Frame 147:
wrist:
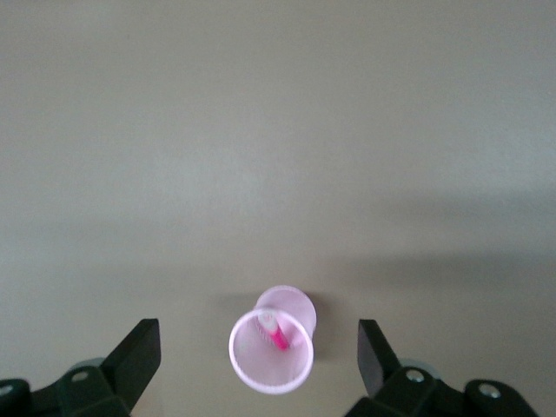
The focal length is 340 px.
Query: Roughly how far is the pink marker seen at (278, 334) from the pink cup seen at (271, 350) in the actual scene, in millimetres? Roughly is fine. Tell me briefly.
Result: Roughly 27 mm in a straight line.
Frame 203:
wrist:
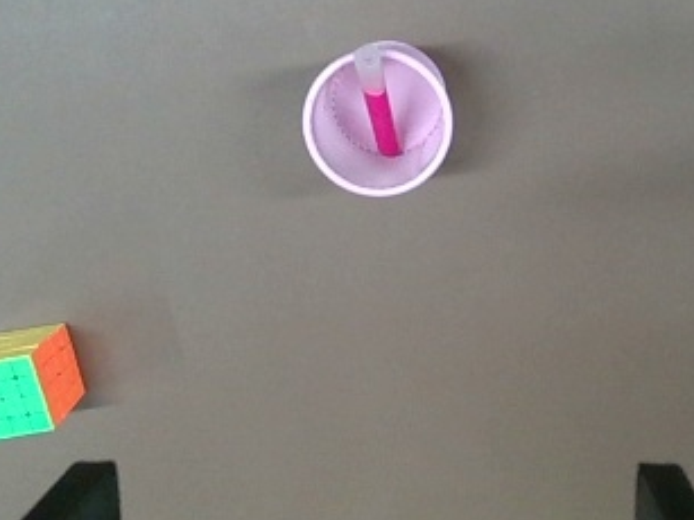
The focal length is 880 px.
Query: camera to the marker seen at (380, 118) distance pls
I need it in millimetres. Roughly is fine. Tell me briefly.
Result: 568 mm.
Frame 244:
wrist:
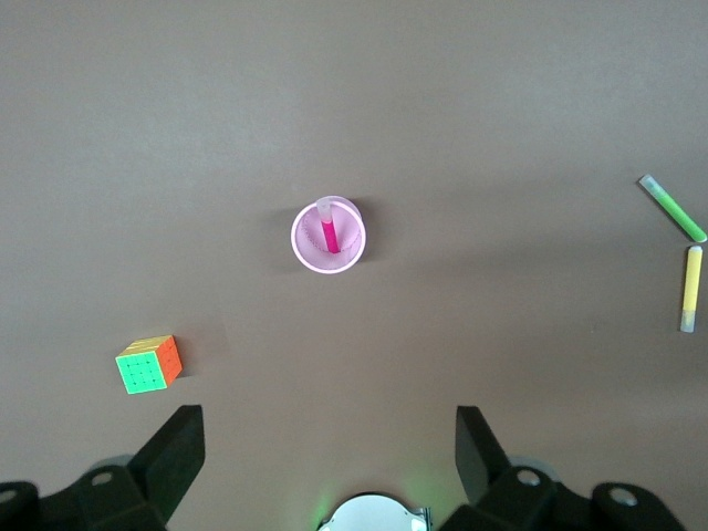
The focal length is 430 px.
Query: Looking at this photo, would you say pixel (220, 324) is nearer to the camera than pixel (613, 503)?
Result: no
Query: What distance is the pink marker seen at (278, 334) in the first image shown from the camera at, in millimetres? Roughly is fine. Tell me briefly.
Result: Depth: 417 mm.
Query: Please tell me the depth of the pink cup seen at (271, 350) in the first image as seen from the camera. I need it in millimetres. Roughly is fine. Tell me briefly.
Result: About 426 mm.
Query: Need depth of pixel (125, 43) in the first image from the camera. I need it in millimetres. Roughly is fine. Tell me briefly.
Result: Depth: 460 mm.
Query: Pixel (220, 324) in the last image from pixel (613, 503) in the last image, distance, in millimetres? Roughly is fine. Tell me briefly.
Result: 621 mm or so.
